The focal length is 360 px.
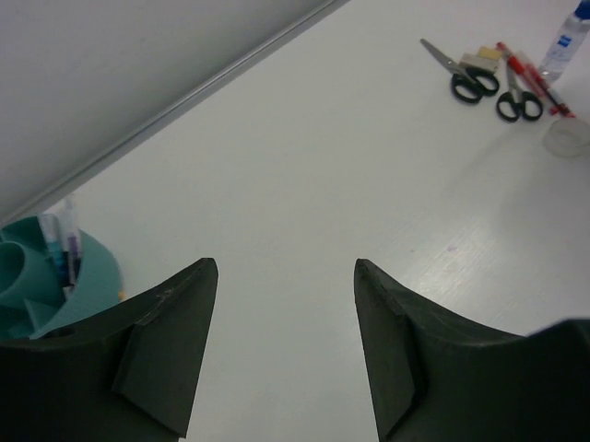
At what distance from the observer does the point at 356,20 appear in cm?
61.8

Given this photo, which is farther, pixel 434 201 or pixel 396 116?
pixel 396 116

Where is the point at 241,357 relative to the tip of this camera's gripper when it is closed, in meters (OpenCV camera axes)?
(-0.056, 0.131, 0.251)

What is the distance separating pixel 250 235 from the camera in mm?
466

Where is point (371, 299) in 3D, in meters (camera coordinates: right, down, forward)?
(0.024, 0.024, 0.115)

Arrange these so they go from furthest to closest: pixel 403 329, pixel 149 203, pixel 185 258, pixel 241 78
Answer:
pixel 241 78 > pixel 149 203 > pixel 185 258 > pixel 403 329

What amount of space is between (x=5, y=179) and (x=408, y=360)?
66.8 cm

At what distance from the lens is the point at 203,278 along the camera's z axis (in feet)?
0.43

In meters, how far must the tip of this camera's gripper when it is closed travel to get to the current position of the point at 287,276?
0.29

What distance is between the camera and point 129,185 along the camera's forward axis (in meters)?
0.53

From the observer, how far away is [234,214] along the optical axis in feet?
1.58

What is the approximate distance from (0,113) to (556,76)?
30.38 inches

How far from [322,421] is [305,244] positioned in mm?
196

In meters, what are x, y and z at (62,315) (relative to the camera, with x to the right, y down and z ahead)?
(-0.234, 0.089, 0.354)

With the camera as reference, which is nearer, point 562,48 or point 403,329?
point 403,329

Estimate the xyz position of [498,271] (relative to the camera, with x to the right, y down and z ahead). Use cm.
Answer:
(22.7, 5.1, 40.4)

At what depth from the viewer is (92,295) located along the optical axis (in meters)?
0.38

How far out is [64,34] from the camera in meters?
0.47

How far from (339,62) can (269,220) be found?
0.981 ft

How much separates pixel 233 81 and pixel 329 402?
0.50 meters

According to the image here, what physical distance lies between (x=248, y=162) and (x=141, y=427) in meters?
0.46

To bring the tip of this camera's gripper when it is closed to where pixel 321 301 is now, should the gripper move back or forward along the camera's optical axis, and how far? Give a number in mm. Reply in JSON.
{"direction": "forward", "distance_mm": 267}

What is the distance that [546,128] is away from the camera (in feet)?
1.56

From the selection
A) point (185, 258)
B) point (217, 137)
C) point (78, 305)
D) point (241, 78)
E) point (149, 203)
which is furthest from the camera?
point (241, 78)

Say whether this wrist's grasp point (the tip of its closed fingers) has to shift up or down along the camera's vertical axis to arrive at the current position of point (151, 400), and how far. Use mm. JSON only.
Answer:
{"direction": "down", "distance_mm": 25}

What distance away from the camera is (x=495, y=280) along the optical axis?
0.40 m
